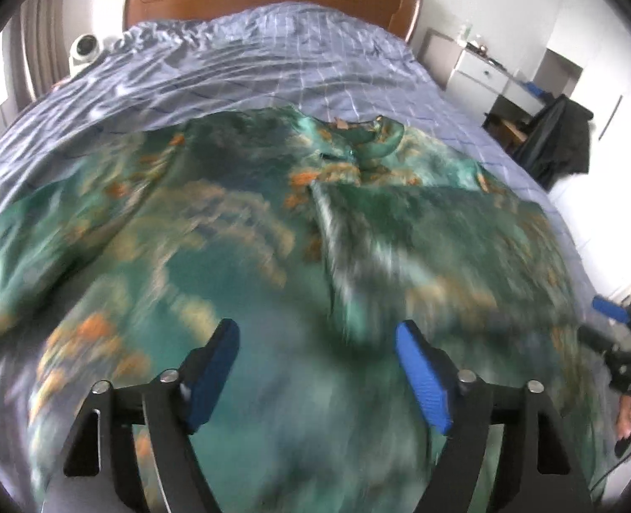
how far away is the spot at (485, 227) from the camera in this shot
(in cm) 22
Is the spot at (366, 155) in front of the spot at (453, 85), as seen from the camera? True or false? True.
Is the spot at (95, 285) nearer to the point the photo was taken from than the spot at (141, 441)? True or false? False.
